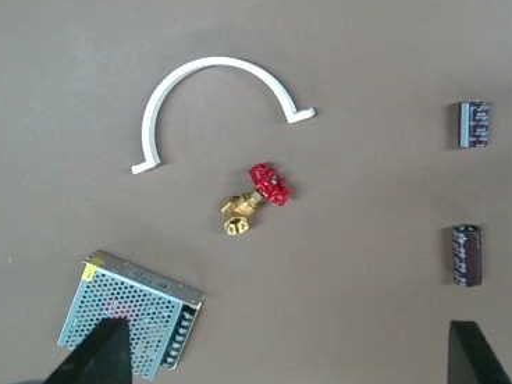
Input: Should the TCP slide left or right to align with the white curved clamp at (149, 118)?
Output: left
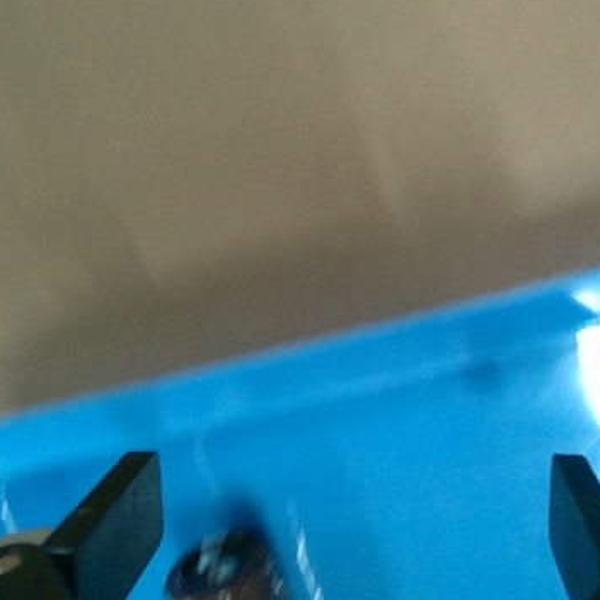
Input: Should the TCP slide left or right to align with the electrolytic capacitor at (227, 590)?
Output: left
